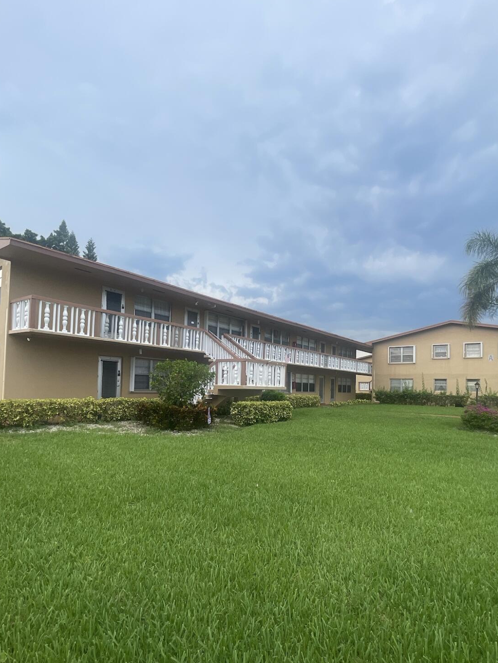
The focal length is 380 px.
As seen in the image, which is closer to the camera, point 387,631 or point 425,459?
point 387,631

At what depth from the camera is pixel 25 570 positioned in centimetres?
274

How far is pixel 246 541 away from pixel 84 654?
1753mm

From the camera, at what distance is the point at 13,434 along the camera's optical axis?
9958 mm

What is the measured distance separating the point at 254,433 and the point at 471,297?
41.6ft

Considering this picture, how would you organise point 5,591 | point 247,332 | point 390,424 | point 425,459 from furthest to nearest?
1. point 247,332
2. point 390,424
3. point 425,459
4. point 5,591

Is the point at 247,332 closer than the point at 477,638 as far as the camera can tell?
No

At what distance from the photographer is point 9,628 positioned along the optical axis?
206cm

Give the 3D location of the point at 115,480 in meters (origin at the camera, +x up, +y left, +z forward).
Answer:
(-2.19, 1.93, 5.37)

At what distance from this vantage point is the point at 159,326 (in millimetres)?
15385

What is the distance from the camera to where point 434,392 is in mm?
31728

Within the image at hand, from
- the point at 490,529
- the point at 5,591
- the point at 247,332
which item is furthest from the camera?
the point at 247,332

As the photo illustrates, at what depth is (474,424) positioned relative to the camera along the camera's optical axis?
15.7m

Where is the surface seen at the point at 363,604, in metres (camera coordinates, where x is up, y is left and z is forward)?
(-1.84, -0.77, 2.35)

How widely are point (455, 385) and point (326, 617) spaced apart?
3344 cm

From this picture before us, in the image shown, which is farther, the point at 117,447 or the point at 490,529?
the point at 117,447

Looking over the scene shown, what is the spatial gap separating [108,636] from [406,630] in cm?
172

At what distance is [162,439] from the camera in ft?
32.2

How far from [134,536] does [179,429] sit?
8.62 metres

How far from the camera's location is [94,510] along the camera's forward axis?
412 centimetres

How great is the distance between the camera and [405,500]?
15.7 ft

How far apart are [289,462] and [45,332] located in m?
9.33

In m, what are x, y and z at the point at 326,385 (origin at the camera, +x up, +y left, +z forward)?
(-4.59, -6.26, 30.33)
